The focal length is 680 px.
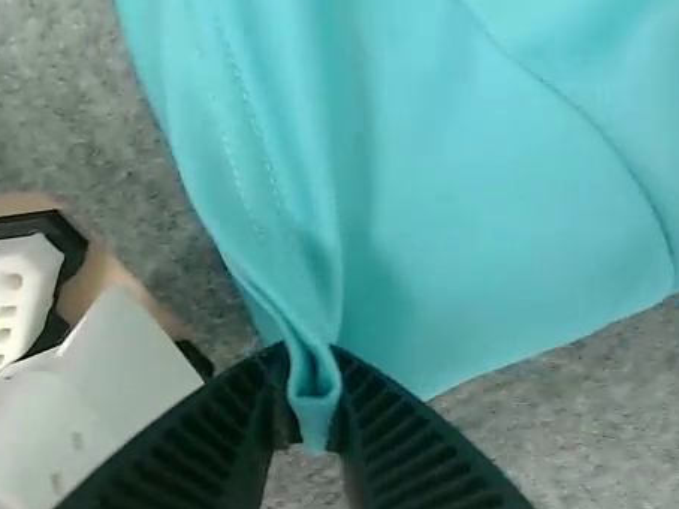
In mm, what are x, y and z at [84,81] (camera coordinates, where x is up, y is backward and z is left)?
(44, -173, 65)

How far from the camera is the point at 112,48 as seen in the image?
170 millimetres

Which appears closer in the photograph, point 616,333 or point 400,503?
point 400,503

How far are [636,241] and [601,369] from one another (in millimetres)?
57

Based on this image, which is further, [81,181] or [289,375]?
[81,181]

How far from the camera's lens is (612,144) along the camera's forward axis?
0.175m

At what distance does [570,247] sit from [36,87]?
145 mm

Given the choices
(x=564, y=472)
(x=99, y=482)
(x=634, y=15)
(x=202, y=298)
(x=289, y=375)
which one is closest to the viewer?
(x=99, y=482)

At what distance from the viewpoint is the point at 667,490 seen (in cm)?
24.7

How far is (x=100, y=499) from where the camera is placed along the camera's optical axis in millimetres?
87

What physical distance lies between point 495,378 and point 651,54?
0.107 meters

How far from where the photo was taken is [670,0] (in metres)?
0.162

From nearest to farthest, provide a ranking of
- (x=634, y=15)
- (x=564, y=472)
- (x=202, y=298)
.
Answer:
1. (x=634, y=15)
2. (x=202, y=298)
3. (x=564, y=472)

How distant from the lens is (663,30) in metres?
0.165

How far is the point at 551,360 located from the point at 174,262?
12.3cm

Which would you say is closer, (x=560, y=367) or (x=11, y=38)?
(x=11, y=38)

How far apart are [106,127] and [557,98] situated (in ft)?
0.381

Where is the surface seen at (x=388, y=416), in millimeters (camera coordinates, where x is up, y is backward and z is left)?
(-26, -111, -8)

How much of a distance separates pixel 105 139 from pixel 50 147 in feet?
0.048

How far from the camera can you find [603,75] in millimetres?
168

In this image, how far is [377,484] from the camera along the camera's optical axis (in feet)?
0.317

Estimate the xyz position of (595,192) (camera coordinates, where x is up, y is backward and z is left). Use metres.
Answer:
(0.016, -0.179, -0.067)

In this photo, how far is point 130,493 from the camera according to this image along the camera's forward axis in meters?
0.090
